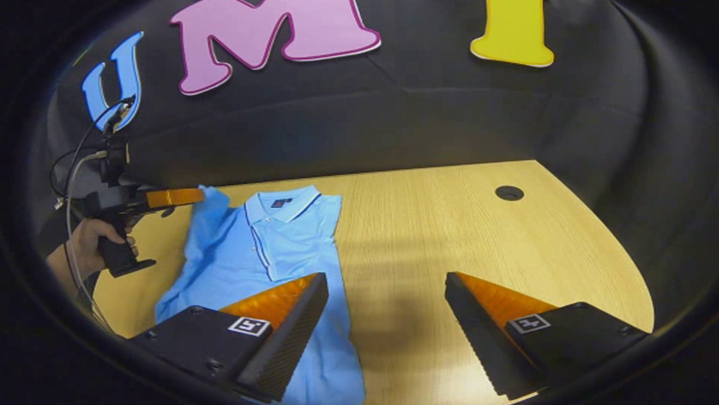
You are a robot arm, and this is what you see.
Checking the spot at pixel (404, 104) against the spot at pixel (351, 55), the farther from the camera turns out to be the spot at pixel (404, 104).
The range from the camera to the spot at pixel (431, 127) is 43.2cm.
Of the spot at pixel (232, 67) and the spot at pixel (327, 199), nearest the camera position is the spot at pixel (232, 67).
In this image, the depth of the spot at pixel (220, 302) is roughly 32.2cm.
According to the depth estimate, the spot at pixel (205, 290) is 34.6cm from the camera.
